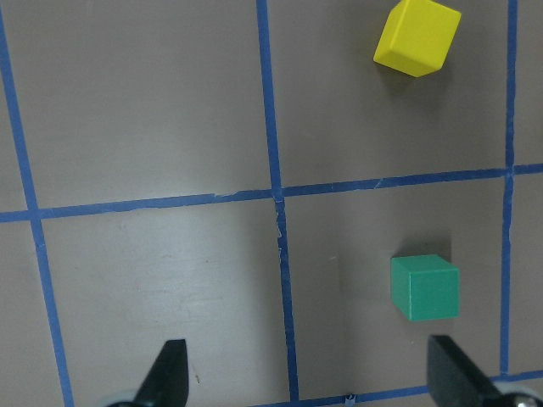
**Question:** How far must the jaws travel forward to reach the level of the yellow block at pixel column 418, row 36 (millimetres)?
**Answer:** 193 millimetres

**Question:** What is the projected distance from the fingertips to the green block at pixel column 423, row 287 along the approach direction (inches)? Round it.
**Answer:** 8 inches

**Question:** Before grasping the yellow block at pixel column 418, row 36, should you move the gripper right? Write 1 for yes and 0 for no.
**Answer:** 1

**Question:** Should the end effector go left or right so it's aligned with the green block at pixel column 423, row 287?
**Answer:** right

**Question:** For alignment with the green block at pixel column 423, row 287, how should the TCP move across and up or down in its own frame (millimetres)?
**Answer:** right by 126 millimetres / down by 43 millimetres

